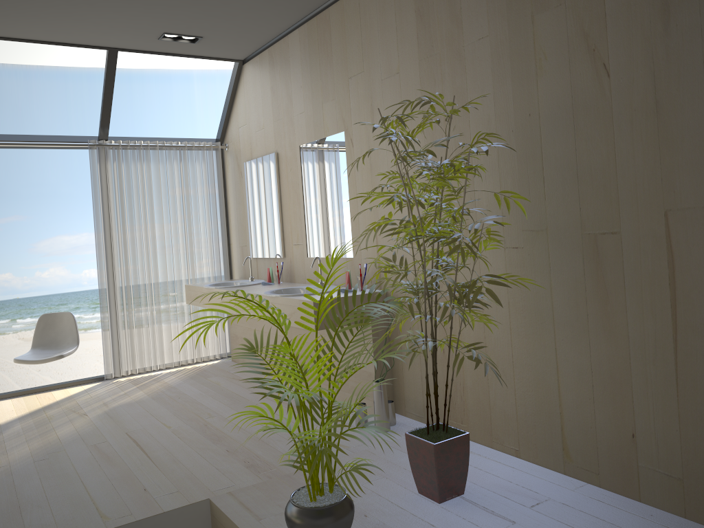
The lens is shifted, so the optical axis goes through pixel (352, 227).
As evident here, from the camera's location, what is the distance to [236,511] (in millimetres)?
2621

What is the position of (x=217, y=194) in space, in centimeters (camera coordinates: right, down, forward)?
(-130, -32, 589)

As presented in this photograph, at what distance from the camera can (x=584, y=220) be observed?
2598 millimetres

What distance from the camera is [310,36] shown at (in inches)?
175

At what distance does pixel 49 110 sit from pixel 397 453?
14046 millimetres

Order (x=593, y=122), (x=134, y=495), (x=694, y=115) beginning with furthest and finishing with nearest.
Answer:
(x=134, y=495) > (x=593, y=122) > (x=694, y=115)

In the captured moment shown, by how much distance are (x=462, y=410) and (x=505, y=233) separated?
103 cm

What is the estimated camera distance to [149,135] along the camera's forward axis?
600 inches

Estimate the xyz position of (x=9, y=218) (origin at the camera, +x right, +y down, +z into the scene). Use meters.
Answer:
(-7.85, -0.20, 13.97)

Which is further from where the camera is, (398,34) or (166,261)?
(166,261)

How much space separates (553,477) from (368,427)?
105cm

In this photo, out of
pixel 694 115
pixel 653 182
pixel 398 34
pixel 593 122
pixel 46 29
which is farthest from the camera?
pixel 46 29

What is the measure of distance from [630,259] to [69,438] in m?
3.38

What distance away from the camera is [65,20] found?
4.20 metres

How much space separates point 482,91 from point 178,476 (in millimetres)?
2464

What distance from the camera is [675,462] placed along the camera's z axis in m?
2.32

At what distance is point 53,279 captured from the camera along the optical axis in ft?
47.0

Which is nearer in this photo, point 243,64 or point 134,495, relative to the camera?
point 134,495

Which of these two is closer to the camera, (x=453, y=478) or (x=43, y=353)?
(x=453, y=478)

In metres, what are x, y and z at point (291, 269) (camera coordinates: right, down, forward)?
(-0.49, 0.34, 4.93)

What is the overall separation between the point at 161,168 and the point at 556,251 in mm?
3968

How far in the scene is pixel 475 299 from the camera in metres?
2.36

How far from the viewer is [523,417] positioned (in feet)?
9.67
